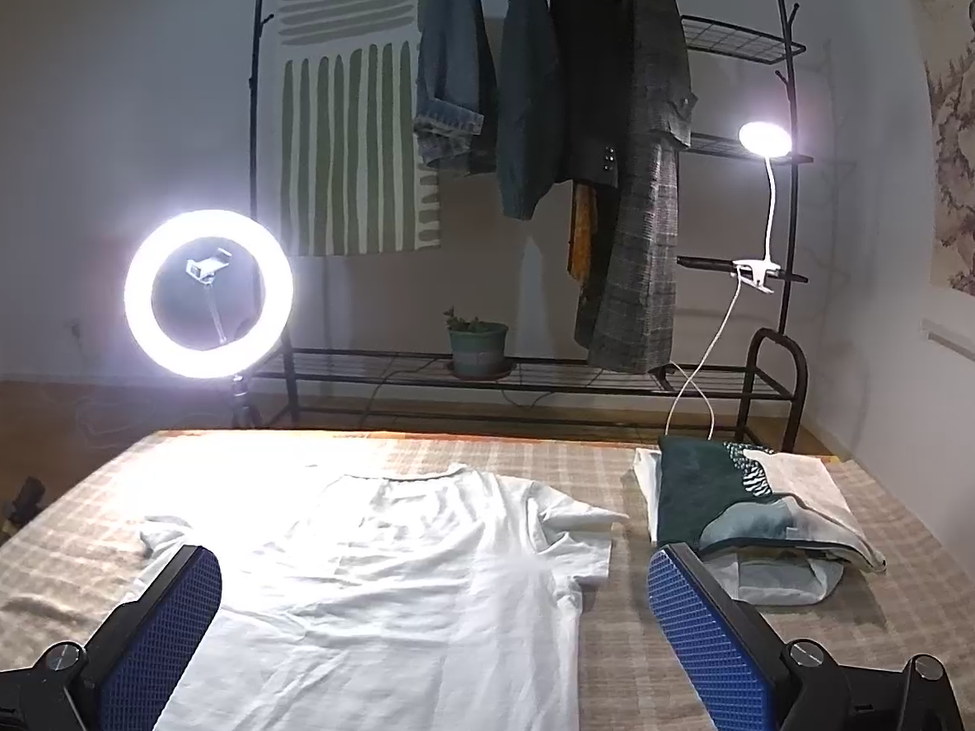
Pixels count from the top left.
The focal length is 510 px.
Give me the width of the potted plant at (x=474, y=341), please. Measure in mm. 133
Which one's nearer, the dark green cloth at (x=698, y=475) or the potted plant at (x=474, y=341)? dark green cloth
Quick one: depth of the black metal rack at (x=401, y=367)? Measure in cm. 136.3
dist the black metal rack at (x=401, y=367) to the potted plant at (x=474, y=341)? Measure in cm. 24.2
